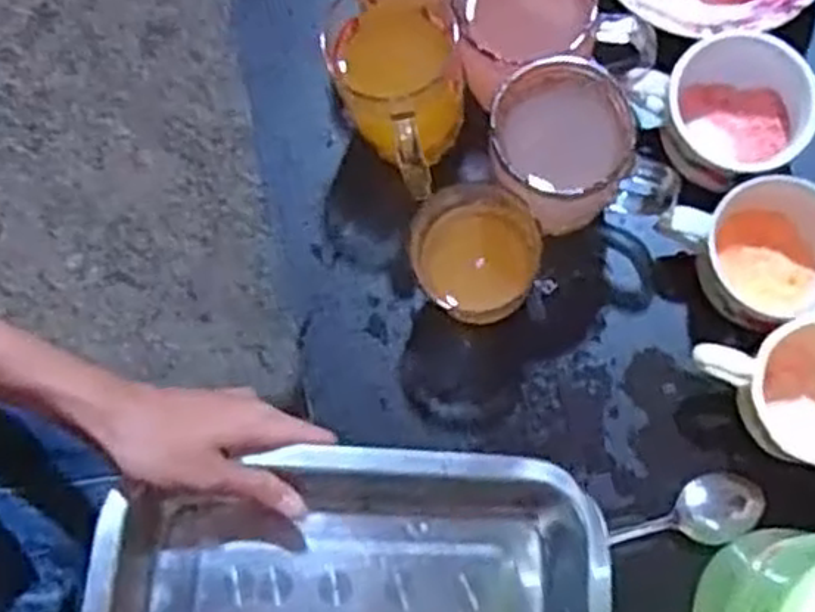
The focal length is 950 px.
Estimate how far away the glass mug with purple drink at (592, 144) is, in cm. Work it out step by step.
Edges: (553, 56), (649, 215)
Physical span ≈ 10.7 cm
Span in pixels = √((649 − 553)² + (215 − 56)²) = 186 px
Depth = focal length × physical span ÷ span in pixels = 950 × 10.7 ÷ 186 = 54.7 cm
